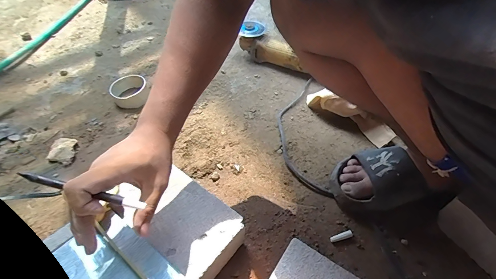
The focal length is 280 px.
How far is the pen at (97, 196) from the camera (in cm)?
29.1
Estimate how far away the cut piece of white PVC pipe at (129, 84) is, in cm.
71.7
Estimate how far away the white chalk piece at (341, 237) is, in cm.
49.4
